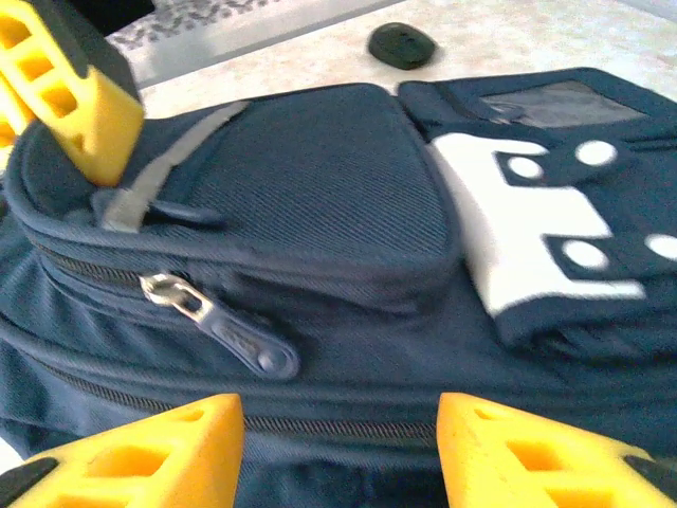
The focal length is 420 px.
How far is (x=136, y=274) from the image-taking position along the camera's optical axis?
0.370 ft

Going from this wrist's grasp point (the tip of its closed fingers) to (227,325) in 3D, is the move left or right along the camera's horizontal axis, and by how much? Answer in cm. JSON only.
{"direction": "left", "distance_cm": 3.1}

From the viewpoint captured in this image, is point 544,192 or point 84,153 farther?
point 544,192

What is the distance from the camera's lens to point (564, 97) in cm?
29.5

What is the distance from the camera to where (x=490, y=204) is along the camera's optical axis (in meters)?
0.177

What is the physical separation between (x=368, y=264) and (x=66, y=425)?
0.118 m

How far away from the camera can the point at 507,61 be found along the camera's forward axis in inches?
18.32

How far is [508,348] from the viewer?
0.447ft

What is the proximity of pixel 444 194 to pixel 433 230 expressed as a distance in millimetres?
21

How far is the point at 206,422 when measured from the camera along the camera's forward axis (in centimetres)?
7.5

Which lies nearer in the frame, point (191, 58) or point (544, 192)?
point (544, 192)

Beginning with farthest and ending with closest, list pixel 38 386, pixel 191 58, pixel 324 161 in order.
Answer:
pixel 191 58 > pixel 324 161 > pixel 38 386

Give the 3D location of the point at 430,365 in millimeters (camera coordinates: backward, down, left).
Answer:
(-130, 33, -28)

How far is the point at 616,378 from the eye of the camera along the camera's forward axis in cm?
13.0

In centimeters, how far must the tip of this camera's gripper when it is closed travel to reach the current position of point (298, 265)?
4.0

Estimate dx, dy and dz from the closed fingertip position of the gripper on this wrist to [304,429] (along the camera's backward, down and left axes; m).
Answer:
(-0.032, 0.016, 0.011)

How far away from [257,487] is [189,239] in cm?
8.2

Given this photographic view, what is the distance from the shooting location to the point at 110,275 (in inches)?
4.48

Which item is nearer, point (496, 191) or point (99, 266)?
point (99, 266)

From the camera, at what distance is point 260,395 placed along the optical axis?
0.123m

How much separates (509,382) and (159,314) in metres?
0.108

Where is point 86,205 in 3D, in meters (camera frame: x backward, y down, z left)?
(-0.132, -0.017, 0.081)

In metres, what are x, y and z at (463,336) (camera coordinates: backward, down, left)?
(-0.137, 0.026, -0.041)

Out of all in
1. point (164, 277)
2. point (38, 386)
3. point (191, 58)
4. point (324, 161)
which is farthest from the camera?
point (191, 58)

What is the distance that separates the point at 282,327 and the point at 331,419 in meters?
0.031

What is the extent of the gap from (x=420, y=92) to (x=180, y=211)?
0.617ft

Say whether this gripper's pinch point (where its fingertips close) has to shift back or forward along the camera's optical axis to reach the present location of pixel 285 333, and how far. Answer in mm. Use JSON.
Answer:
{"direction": "forward", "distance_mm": 31}
